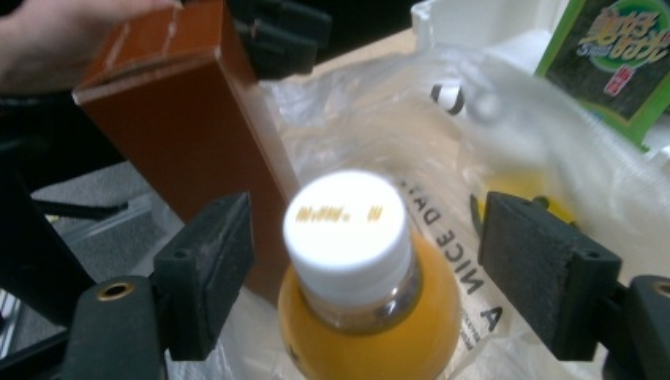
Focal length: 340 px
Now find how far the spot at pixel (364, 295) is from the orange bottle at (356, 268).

1.1 cm

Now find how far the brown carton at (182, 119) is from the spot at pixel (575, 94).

31.8 cm

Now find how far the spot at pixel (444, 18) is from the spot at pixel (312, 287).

37.4 cm

